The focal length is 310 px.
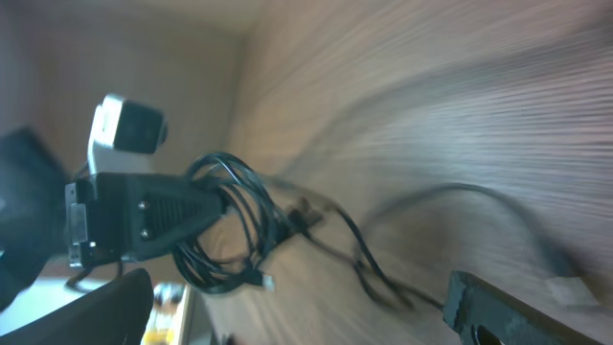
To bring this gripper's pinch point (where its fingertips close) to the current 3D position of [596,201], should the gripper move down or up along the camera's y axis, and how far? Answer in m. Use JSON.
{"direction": "up", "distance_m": 0.022}

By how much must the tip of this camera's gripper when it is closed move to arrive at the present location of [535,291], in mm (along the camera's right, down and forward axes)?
(116, 25, 58)

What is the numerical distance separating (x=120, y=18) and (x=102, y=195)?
84.6 cm

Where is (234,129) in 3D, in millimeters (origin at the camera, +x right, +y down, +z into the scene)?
(-194, -118, 873)

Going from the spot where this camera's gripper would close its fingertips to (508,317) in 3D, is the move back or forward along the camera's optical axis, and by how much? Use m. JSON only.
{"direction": "back", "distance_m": 0.025}

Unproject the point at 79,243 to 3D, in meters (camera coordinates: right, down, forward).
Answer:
(-0.153, 0.049, 0.211)

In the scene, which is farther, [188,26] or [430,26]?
[188,26]

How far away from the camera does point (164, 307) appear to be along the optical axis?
1.93 metres

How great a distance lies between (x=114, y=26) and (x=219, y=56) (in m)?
0.28

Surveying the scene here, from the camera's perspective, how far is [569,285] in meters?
0.14

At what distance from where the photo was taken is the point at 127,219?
0.728 ft

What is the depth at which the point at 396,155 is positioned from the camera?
259 mm

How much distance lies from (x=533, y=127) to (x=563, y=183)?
0.03 meters

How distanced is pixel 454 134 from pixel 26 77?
1012mm

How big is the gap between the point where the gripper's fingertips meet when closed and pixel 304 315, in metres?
0.29

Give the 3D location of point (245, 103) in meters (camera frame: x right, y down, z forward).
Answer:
(-0.146, -0.174, 0.785)

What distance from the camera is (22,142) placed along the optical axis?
24.4cm

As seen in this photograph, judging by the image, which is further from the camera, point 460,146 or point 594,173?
point 460,146

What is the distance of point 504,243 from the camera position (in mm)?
169

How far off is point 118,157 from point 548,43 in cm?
29.2

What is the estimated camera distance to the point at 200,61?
36.30 inches

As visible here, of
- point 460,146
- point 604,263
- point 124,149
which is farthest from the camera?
point 124,149

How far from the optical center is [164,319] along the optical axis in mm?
1942

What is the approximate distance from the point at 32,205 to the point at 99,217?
0.08 metres

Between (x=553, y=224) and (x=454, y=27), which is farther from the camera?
(x=454, y=27)

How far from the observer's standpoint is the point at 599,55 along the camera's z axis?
0.14 m

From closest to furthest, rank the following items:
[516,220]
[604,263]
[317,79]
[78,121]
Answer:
[604,263] → [516,220] → [317,79] → [78,121]
